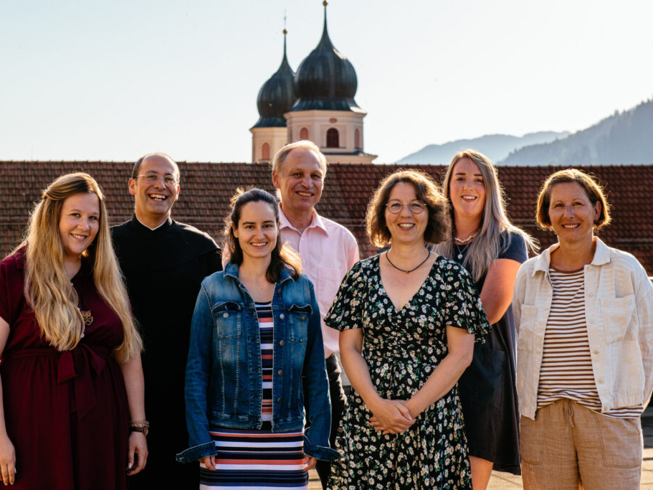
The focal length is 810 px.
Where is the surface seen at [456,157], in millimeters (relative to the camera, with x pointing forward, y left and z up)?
(3931, -630, 425)

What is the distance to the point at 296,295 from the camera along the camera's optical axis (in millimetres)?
3424

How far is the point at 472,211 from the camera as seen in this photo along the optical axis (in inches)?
151

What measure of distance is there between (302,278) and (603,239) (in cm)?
2079

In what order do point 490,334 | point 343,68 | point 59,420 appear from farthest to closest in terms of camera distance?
point 343,68, point 490,334, point 59,420

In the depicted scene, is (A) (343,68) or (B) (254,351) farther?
(A) (343,68)

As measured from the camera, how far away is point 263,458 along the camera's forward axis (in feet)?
10.7

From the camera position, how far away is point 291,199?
4.14 m

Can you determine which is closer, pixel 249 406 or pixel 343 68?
pixel 249 406

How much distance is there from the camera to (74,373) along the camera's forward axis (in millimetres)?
3126

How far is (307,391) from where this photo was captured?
11.4 feet

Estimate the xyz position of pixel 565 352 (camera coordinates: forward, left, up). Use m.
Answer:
(3.53, -1.04, -0.47)

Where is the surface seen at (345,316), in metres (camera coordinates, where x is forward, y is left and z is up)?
(3.38, -0.08, -0.30)

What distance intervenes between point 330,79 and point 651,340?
190 feet

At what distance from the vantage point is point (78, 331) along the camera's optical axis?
10.4ft

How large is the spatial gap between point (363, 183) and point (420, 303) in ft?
66.3

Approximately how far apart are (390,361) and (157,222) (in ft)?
4.78

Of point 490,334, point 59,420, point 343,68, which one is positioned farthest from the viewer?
point 343,68

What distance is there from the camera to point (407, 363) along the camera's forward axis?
10.8 feet

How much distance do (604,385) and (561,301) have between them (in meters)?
0.40

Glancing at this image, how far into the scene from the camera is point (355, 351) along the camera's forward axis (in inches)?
132

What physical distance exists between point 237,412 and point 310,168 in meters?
1.38
